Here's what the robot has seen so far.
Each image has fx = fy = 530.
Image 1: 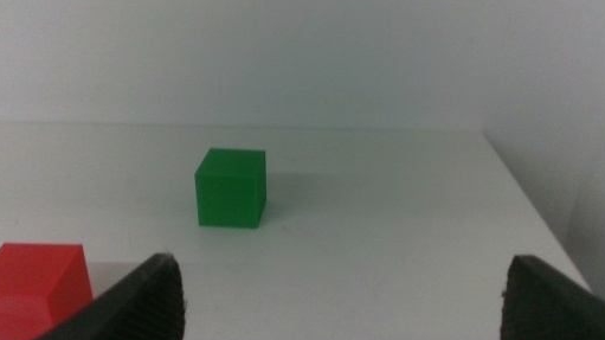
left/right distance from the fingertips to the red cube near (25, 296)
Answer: Left: 178 mm
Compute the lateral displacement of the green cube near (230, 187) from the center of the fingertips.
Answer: Left: 82 mm
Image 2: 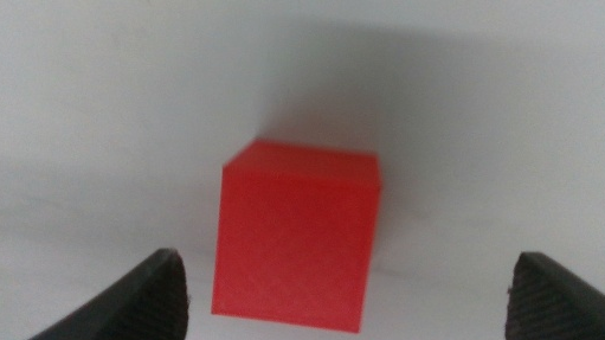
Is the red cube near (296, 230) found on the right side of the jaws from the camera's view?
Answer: No
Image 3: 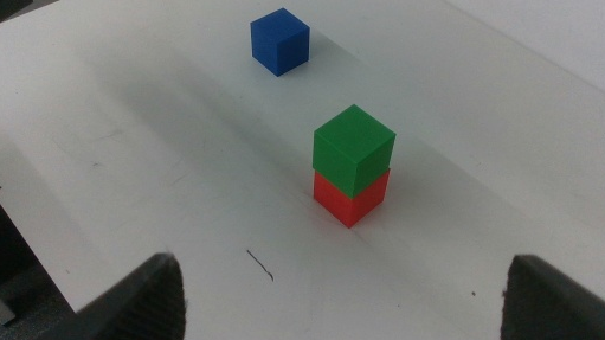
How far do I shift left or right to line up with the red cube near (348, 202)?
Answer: Right: 20 mm
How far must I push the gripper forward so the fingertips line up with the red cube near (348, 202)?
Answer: 340 mm
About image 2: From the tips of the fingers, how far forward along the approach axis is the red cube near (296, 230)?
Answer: 42 mm
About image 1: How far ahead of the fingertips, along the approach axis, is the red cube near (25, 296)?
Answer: 164 mm
